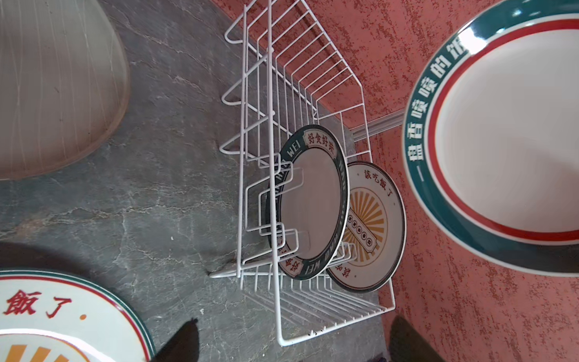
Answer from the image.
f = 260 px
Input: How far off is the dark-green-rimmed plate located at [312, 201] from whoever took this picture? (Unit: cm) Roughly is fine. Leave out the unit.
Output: 33
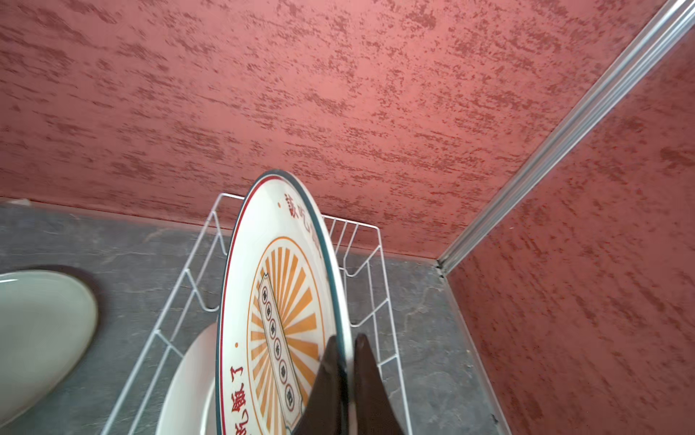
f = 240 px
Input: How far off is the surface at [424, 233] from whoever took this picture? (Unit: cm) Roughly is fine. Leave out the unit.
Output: 65
